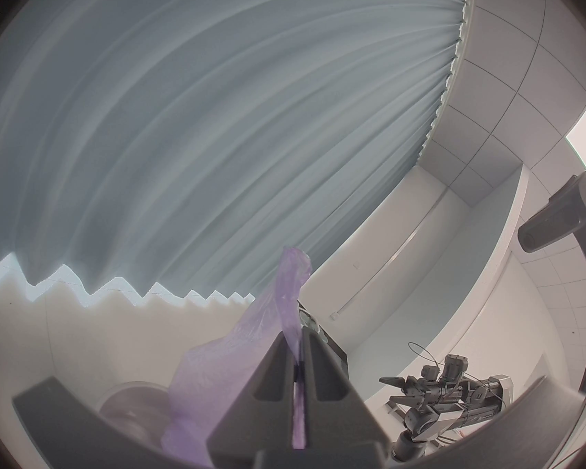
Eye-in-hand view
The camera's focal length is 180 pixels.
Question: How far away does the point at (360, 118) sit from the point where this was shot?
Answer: 70.9 centimeters

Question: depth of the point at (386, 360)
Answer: 113.0 centimeters

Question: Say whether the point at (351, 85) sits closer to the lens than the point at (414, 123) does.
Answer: yes

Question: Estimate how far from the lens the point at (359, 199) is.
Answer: 147.5 centimeters

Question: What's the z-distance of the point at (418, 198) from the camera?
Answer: 208.3 centimeters

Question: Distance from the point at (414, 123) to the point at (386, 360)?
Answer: 196.2 centimeters

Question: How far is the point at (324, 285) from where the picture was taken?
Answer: 214.5 centimeters

